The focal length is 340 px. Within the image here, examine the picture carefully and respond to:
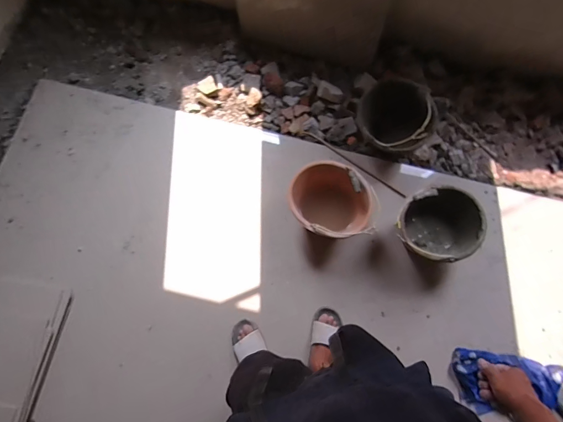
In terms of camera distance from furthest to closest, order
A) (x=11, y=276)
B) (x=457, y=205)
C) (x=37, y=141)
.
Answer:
(x=37, y=141), (x=11, y=276), (x=457, y=205)

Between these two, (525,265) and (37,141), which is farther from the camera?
(37,141)

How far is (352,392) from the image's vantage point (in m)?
0.399

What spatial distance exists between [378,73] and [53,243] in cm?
143.6

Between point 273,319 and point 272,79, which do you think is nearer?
point 273,319

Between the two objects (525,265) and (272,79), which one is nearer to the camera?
(525,265)

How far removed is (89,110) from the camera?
57.15 inches

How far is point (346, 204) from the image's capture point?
1156 mm

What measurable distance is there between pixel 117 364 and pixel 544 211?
5.554ft

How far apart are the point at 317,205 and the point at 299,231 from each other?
0.154 m

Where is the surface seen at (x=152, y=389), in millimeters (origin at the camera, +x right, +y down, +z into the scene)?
(-451, 627, 1220)

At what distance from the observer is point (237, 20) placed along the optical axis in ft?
4.980

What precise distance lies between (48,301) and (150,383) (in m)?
0.468

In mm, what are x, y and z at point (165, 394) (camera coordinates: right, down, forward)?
(-405, 644, 1220)

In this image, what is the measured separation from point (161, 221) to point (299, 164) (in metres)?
0.588

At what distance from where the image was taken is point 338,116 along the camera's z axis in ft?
4.693

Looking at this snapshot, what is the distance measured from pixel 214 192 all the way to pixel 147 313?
1.684ft

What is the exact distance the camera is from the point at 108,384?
121.9 centimetres

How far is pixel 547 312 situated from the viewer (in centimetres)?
119.5

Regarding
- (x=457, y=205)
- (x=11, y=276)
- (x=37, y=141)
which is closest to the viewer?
(x=457, y=205)

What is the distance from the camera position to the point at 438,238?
4.005 feet

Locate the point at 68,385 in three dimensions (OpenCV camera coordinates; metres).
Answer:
(-0.727, 0.597, 1.210)

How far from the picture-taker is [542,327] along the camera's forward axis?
46.82 inches
